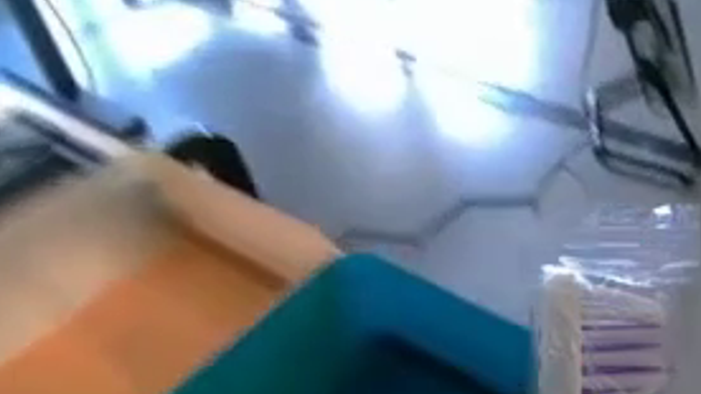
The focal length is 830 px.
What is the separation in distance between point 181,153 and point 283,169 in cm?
155.5

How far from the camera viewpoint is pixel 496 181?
1881 mm

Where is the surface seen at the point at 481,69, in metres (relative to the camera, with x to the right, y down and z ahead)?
(0.365, -0.346, 2.286)

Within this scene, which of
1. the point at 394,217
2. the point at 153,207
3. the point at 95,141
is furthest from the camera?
the point at 394,217

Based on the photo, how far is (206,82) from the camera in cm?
255.3

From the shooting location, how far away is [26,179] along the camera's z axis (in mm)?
626

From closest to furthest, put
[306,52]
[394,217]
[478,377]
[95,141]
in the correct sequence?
[478,377], [95,141], [394,217], [306,52]

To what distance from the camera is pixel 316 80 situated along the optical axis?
2439 millimetres

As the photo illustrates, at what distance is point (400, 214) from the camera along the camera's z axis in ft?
6.10

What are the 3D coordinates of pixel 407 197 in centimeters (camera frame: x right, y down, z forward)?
(13.7, 0.2, 191.3)

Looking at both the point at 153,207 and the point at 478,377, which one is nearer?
the point at 478,377

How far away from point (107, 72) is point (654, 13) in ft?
5.62

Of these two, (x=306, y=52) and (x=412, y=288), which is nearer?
(x=412, y=288)

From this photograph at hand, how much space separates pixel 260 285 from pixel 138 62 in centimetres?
237.3

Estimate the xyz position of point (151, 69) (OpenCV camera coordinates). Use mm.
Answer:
(-583, -372, 2678)

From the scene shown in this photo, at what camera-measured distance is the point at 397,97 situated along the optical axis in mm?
2260

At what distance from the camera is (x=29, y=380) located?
1.568ft

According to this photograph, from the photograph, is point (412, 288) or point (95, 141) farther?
point (95, 141)

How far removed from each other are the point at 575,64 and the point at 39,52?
4.891ft

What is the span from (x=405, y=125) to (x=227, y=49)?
0.79 m

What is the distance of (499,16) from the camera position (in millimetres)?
2507

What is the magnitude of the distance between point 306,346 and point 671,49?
4.785 feet

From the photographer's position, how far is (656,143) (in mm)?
1853
